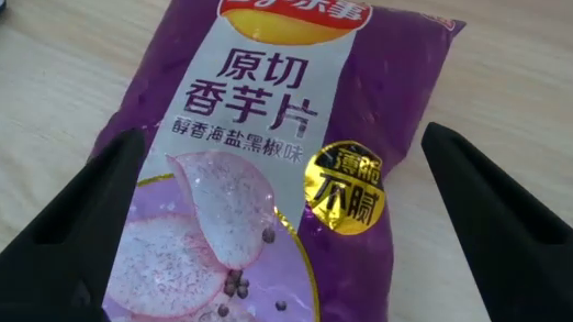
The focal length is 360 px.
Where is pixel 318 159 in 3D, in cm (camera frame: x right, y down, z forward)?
(1.2, -0.1, 13.3)

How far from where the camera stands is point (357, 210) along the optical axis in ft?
0.43

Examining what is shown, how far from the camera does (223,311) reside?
12.1 cm

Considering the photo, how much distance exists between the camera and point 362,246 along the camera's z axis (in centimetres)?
13.3

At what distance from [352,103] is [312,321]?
0.08 m

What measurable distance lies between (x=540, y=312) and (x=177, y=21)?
0.17m

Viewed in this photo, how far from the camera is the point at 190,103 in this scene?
5.68 inches

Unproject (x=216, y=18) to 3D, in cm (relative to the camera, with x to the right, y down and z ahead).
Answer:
(-3.2, -6.6, 16.4)

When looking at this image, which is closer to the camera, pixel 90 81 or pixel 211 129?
pixel 211 129

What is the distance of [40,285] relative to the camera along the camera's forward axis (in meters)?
0.07

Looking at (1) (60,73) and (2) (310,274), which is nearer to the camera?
(2) (310,274)

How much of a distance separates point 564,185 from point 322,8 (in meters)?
0.17

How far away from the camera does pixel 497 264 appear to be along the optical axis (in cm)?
8.7

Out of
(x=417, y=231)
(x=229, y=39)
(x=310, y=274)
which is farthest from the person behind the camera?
(x=417, y=231)

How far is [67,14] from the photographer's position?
23.6 cm

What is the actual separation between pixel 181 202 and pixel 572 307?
109 millimetres

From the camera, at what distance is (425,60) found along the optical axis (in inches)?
6.79
